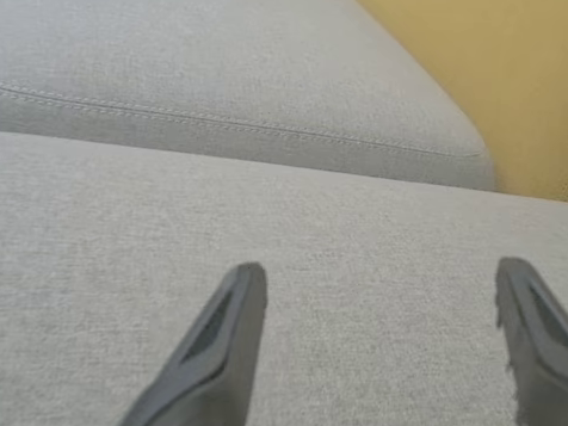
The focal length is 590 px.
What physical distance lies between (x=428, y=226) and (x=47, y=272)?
21.4 cm

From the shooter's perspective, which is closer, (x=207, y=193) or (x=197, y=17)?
(x=207, y=193)

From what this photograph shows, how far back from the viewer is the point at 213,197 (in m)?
0.33

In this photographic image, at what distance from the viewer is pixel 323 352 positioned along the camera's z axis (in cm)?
23.9

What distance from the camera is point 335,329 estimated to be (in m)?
0.25

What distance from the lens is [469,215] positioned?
1.274 ft

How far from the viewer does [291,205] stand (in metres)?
0.34

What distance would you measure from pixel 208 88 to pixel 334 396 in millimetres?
378

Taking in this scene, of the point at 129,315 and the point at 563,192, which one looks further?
the point at 563,192

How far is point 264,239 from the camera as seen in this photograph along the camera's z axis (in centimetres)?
30.4

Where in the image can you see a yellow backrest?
(567, 12)

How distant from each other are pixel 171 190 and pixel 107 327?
0.12 m

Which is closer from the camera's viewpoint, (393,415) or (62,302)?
(393,415)

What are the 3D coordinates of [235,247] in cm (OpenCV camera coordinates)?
(-2.3, 1.7, 29.2)

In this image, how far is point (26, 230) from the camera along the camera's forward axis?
0.27 metres

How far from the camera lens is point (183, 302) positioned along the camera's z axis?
9.83 inches

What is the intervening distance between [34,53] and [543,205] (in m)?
0.44

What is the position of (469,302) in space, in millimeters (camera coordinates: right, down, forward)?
(95, 46, 289)
